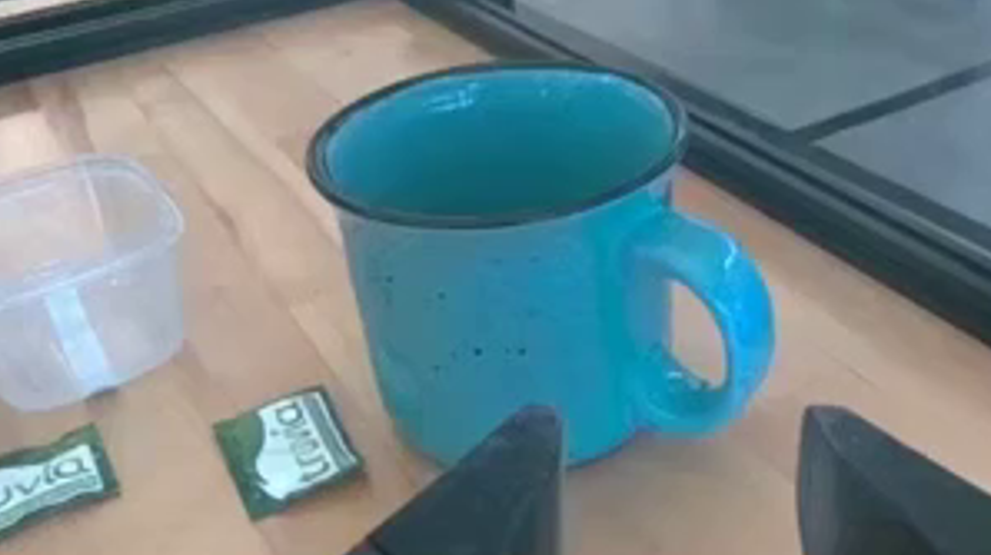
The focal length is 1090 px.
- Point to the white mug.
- I'd need a view that shows the white mug, and this one doesn't.
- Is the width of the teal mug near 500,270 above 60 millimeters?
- yep
